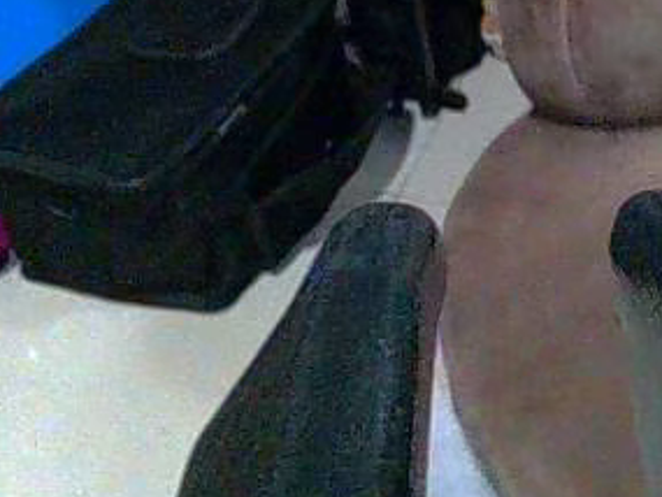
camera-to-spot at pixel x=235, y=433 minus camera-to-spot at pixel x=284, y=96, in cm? -113.0
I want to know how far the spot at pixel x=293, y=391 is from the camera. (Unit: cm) 7.0
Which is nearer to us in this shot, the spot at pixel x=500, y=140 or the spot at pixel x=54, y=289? spot at pixel x=500, y=140
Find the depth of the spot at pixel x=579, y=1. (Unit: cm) 67.4
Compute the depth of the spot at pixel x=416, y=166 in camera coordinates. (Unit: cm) 133.3
